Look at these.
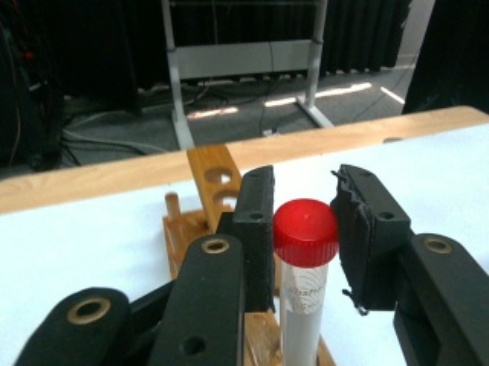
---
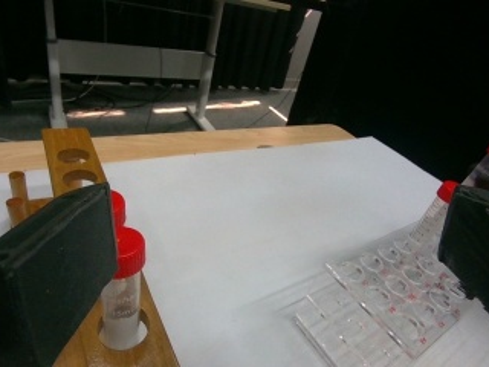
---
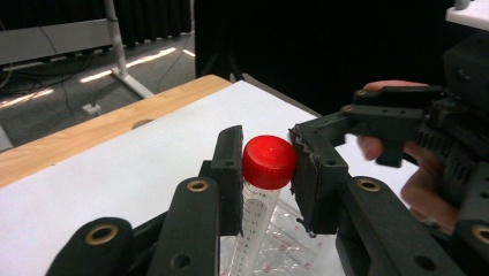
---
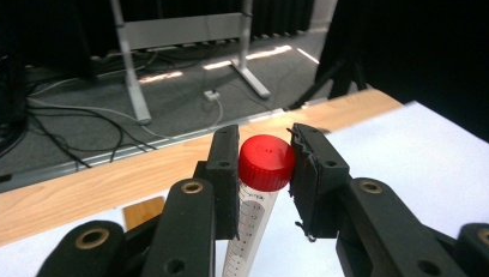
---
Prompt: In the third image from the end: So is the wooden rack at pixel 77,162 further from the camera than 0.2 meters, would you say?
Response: Yes

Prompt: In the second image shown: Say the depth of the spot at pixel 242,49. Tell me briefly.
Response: Roughly 2.4 meters from the viewpoint.

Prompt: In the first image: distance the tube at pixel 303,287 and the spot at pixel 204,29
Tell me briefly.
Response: Close to 2.0 meters.

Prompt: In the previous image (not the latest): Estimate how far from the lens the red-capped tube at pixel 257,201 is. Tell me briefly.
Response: About 0.1 meters.

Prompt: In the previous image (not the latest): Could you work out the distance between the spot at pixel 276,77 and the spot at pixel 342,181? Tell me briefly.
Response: Around 1.3 meters.

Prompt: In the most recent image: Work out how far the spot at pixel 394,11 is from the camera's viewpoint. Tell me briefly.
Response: I'd say 1.2 meters.

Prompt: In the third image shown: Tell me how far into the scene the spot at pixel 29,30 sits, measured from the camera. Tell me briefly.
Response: That's 1.2 meters.

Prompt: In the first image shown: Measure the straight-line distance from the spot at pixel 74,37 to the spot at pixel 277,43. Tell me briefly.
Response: ~0.9 meters

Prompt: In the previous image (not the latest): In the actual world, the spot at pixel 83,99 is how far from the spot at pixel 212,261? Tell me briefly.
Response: They're about 1.8 meters apart.

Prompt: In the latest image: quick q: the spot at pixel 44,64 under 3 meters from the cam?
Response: Yes

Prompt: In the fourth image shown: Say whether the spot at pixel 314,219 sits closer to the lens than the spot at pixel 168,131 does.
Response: Yes

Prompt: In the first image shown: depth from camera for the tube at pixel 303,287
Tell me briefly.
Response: 0.1 meters from the camera.

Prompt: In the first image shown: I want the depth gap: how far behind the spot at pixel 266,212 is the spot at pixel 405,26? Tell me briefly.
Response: The spot at pixel 405,26 is 2.3 meters farther back.

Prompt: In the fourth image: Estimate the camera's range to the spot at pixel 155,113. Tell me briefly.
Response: Depth: 1.4 meters.

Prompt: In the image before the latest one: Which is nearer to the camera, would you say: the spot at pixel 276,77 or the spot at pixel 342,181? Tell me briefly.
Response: The spot at pixel 342,181 is closest.

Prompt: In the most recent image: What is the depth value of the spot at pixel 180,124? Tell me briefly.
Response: The spot at pixel 180,124 sits about 1.4 meters away.

